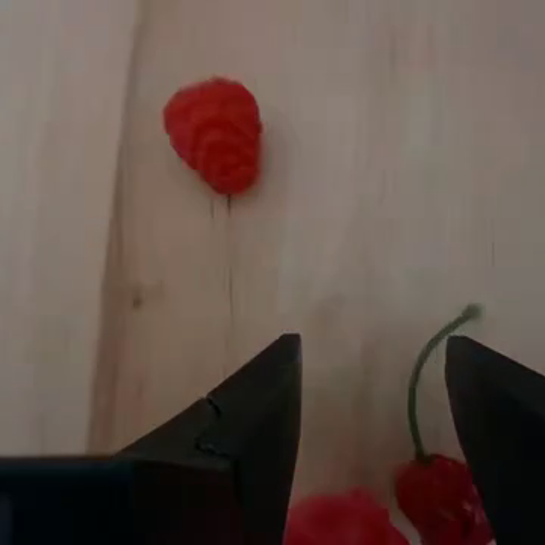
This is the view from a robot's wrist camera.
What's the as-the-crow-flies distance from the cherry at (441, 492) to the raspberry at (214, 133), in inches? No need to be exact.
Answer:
4
